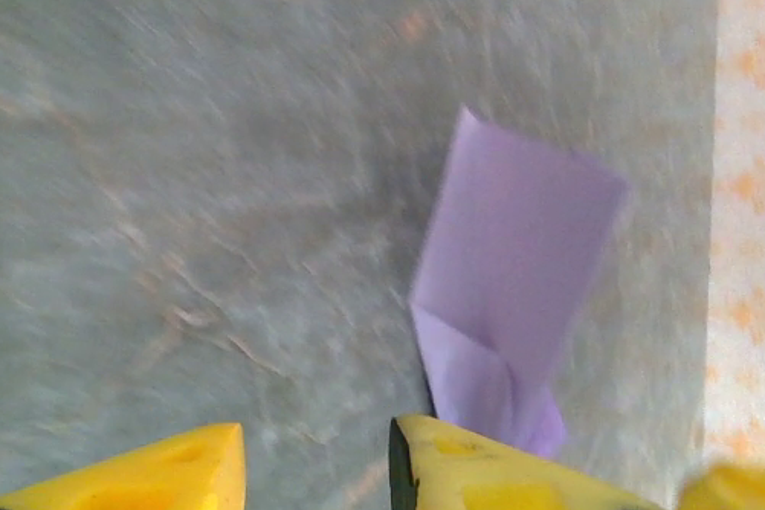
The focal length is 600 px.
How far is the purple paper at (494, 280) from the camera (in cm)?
24.6
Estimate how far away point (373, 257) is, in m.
0.227
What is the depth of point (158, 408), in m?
0.162
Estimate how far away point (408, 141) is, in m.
0.242
